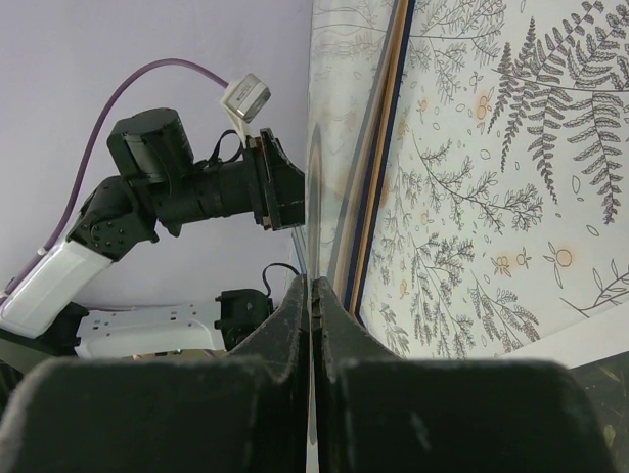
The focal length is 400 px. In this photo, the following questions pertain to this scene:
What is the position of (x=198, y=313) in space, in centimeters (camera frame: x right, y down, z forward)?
(-16.5, 11.0, 57.1)

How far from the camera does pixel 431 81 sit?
0.999ft

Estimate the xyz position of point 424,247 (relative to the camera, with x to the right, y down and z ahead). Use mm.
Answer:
(86, 8, 310)

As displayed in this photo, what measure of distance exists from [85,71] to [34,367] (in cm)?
46.6

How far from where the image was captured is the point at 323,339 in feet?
0.29

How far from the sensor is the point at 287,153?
79.6cm

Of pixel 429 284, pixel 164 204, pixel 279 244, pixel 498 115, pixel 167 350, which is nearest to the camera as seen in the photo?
pixel 498 115

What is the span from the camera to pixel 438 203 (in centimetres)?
29.3

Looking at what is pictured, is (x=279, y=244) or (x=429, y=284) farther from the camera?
(x=279, y=244)

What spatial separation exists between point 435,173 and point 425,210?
1.17 inches

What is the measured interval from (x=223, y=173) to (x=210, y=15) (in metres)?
0.39

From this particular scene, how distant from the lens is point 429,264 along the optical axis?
303 millimetres

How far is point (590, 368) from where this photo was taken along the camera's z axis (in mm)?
167

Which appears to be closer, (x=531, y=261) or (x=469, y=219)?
(x=531, y=261)

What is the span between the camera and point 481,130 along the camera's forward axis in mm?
244

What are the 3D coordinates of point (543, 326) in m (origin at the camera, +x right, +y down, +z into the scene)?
(0.111, 0.043, 0.192)

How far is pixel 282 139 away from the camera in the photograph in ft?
2.56

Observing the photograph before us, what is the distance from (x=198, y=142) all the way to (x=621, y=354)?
0.72 metres

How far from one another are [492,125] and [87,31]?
0.67 m

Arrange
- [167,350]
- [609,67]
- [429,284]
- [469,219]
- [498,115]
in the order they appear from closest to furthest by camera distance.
[609,67]
[498,115]
[469,219]
[429,284]
[167,350]

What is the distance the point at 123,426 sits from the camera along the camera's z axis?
0.03 metres

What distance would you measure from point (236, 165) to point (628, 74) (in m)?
0.33

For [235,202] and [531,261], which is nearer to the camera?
[531,261]
